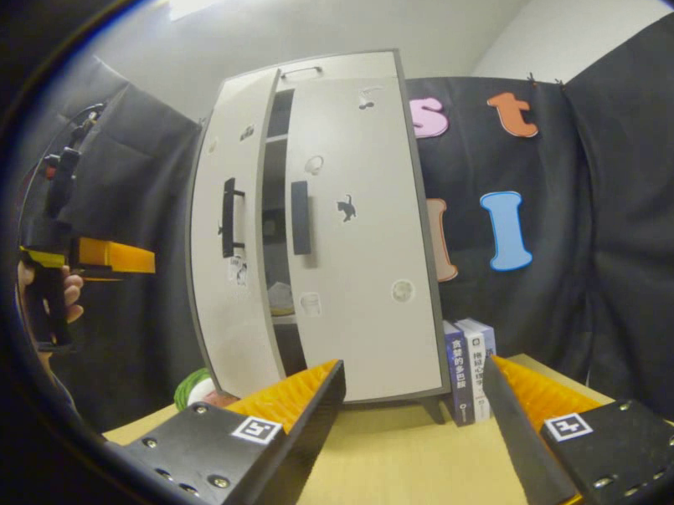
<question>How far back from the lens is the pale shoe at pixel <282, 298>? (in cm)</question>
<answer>56.2 cm from the camera.</answer>
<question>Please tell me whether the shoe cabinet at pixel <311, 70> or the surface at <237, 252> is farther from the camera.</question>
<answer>the shoe cabinet at pixel <311, 70></answer>
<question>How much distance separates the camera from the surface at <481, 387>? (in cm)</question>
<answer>Estimated at 42.5 cm.</answer>
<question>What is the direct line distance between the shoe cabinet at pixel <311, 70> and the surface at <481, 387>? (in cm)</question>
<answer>Roughly 96.7 cm.</answer>
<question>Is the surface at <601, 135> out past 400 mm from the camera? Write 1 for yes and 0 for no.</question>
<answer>1</answer>
